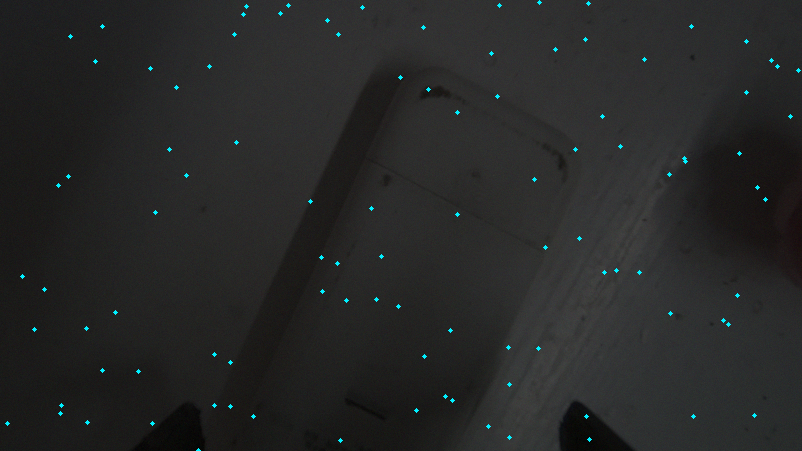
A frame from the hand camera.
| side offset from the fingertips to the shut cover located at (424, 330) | Right: 1.3 centimeters |
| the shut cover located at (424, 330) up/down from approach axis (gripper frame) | Up: 1.4 centimeters |
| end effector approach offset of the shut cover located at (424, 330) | 1.4 centimeters |
